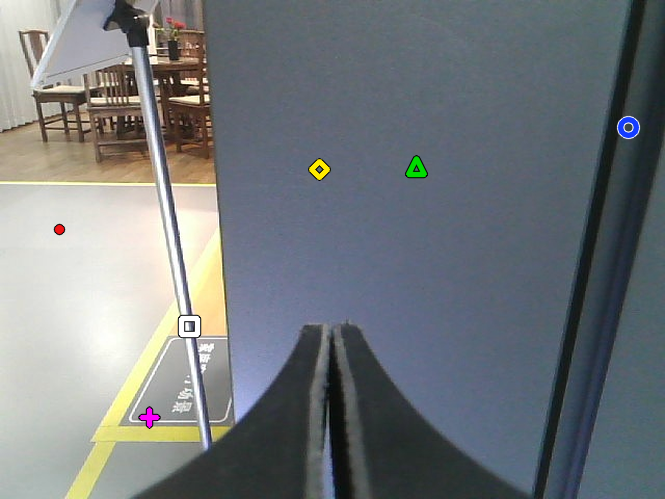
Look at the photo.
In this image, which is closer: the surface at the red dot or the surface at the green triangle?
The surface at the green triangle.
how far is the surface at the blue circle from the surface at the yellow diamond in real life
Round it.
29 cm.
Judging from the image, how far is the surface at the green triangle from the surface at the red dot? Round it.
282 cm.
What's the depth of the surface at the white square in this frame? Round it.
98 cm.
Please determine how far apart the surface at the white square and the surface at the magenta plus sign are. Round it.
67 cm.
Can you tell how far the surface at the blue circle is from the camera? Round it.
48 cm.
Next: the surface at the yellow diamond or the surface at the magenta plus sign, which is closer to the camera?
The surface at the yellow diamond.
